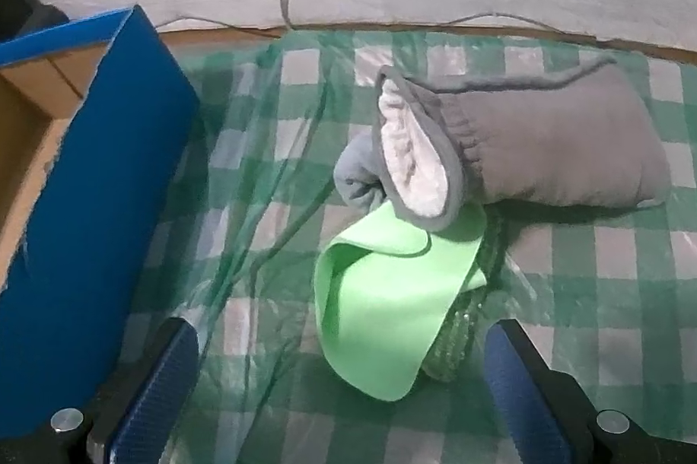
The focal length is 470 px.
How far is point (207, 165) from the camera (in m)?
0.335
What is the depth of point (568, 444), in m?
0.066
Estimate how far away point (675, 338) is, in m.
0.230
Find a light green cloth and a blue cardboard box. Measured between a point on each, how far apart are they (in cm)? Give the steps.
Light green cloth: at (389, 281), depth ≈ 25.8 cm
Blue cardboard box: at (80, 195), depth ≈ 24.4 cm
Gap in the image plane ≈ 18.5 cm
Depth gap = 25.8 − 24.4 = 1.4 cm
Distance = √(gap in the image plane² + depth gap²) = √(18.5² + 1.4²) = 18.6 cm
